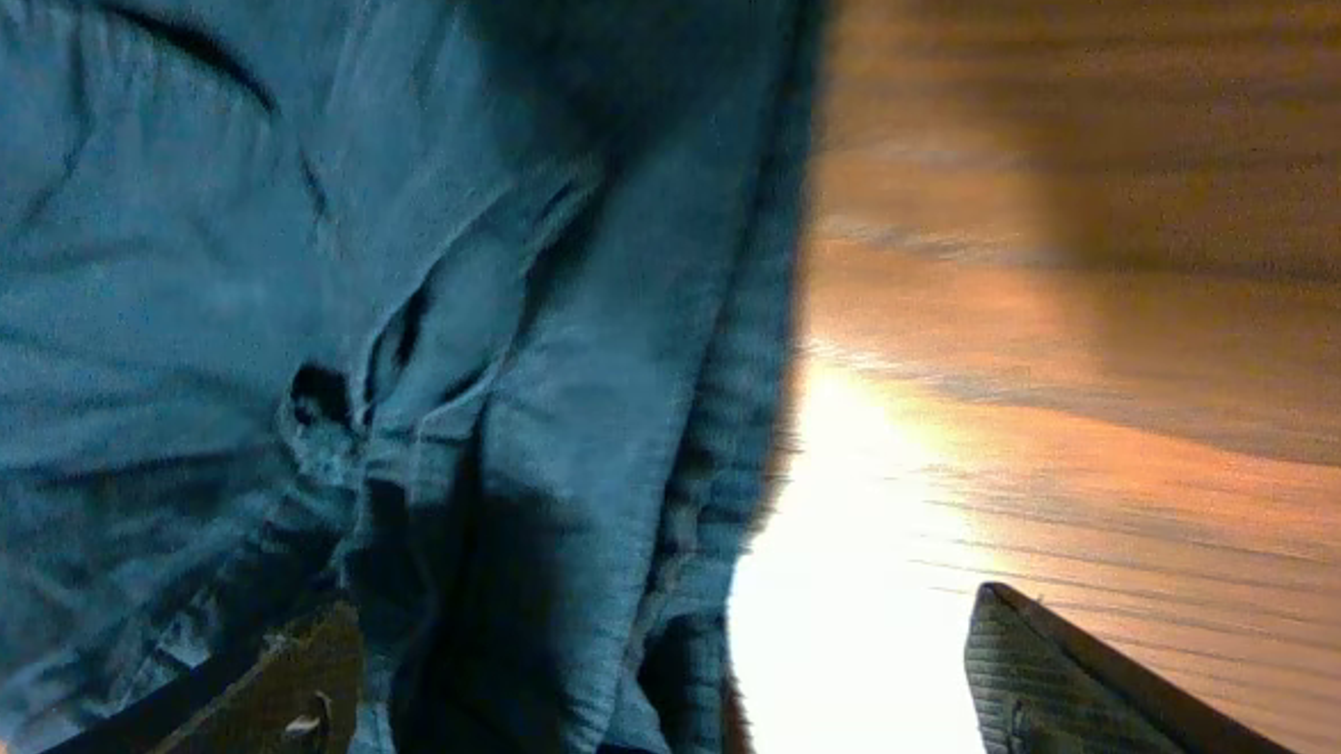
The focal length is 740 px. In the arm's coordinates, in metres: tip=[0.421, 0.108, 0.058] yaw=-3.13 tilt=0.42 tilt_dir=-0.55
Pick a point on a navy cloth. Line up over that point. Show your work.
Navy cloth: pixel (368, 211)
Where the gripper would land: (773, 476)
Offset right in the image: about -0.094 m
Offset up in the image: about 0.055 m
Image right, in the arm's axes = (cos(yaw), sin(yaw)) = (cos(-3.13), sin(-3.13)) = (-1.000, -0.012)
Image up, in the arm's axes = (-sin(yaw), cos(yaw)) = (0.012, -1.000)
Move = offset right * image right + offset up * image up = -0.094 * (-1.000, -0.012) + 0.055 * (0.012, -1.000) = (0.095, -0.054) m
New position = tip + move = (0.421, 0.108) + (0.095, -0.054) = (0.516, 0.054) m
Length of the move = sqrt(0.095^2 + (-0.054)^2) = 0.109 m
Lined up to begin with (within 0.02 m)? 0.109 >= 0.02, so no
